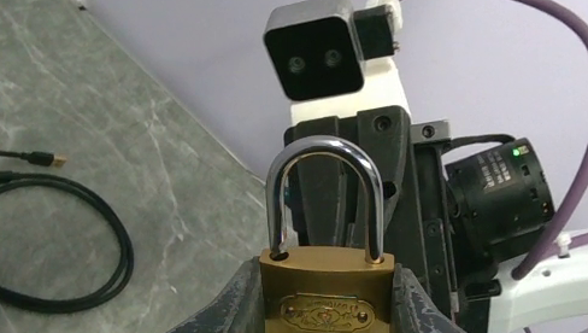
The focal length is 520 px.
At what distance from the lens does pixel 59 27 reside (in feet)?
2.427

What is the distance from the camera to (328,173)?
0.221 metres

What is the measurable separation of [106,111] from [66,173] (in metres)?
0.130

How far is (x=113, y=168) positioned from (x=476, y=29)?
1.540 ft

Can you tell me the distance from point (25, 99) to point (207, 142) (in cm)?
23.2

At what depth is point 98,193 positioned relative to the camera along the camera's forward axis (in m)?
0.577

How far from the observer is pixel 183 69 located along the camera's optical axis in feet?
2.731

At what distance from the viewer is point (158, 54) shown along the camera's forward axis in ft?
2.760

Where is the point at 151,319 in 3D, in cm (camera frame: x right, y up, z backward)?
(-13.5, -14.6, -50.5)

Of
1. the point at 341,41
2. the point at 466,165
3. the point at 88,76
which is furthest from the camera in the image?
the point at 88,76

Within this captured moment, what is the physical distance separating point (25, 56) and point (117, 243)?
0.881ft

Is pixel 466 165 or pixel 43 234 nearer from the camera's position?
pixel 466 165

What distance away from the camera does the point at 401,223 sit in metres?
0.220

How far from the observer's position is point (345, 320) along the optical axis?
0.098 metres

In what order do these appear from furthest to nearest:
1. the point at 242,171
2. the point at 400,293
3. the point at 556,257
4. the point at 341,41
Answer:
the point at 242,171
the point at 556,257
the point at 341,41
the point at 400,293

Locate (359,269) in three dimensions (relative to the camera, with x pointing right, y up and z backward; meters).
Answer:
(0.017, -0.026, -0.129)

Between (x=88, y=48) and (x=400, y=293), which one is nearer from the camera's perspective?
(x=400, y=293)

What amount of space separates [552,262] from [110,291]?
387 millimetres

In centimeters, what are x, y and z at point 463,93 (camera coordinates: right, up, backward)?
(22.7, 9.7, -68.3)

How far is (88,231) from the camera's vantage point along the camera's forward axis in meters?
0.536

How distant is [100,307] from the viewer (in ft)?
1.589

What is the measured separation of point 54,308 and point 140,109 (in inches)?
13.14

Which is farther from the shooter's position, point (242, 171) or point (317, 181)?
point (242, 171)
